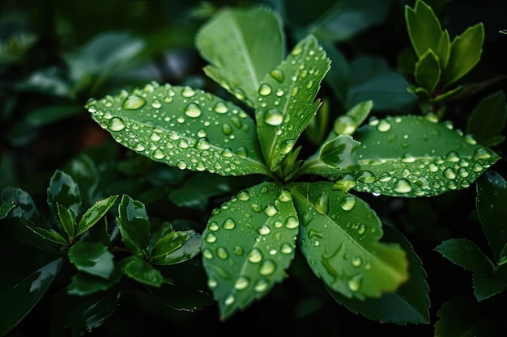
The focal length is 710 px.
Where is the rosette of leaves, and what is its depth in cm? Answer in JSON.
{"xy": [274, 153], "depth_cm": 22.8}
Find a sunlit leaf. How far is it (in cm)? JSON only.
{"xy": [181, 129], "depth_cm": 23.2}
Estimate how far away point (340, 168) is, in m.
0.223
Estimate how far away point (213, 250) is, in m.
0.206
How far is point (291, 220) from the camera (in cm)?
21.6
